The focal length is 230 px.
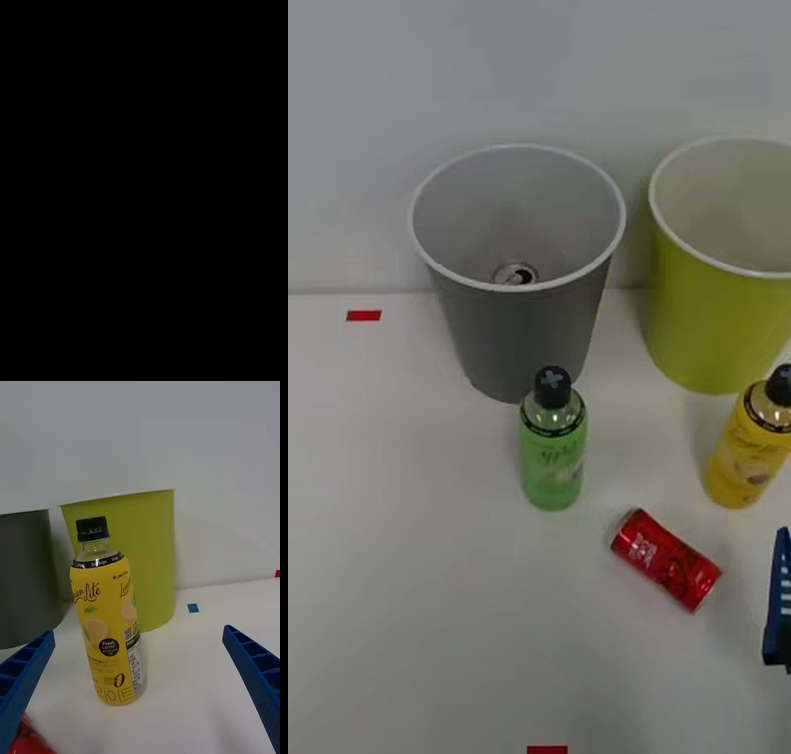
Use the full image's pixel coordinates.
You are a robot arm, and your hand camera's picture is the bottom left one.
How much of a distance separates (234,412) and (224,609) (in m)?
0.381

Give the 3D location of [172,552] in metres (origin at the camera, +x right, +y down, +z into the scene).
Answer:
(0.057, -0.028, 0.398)

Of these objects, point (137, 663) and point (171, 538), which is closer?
point (137, 663)

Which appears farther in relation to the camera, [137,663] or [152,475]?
[152,475]

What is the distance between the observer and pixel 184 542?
1.727 feet

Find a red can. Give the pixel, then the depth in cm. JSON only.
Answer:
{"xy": [26, 736], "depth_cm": 18.0}

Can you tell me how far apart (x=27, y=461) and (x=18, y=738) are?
48.6cm

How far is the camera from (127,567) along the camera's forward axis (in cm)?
22.9

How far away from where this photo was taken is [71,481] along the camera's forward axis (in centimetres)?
48.7

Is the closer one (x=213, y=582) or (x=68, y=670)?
(x=68, y=670)

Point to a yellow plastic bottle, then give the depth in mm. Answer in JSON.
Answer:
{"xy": [111, 632], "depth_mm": 225}

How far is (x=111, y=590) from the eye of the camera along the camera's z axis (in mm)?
214

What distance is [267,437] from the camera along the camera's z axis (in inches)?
17.76

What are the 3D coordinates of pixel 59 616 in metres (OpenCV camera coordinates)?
(-0.165, 0.099, 0.470)

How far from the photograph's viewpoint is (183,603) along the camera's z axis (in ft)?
1.581

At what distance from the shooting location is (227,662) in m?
0.299

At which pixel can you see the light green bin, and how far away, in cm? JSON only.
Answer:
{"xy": [148, 556], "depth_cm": 35.6}

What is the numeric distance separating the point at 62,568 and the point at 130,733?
406 mm

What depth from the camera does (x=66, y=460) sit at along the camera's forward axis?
473 millimetres

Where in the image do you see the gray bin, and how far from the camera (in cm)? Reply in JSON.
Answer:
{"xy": [26, 579], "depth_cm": 39.3}

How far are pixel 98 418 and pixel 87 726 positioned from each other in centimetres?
50.9
